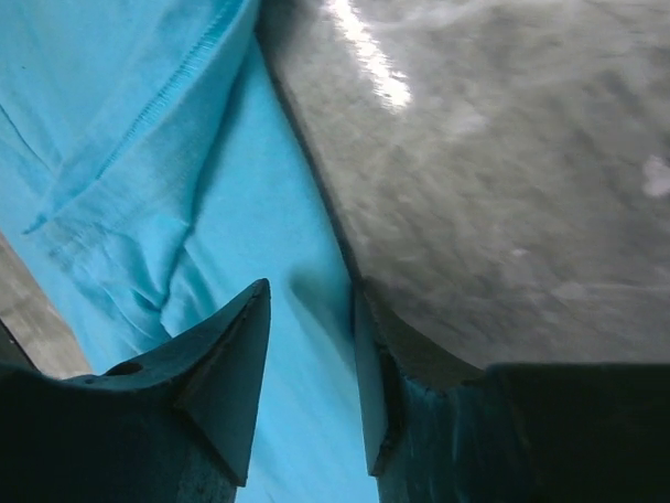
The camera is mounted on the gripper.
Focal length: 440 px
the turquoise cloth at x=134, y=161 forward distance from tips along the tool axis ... 0.037 meters
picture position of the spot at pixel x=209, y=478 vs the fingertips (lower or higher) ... lower
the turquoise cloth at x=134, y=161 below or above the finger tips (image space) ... above
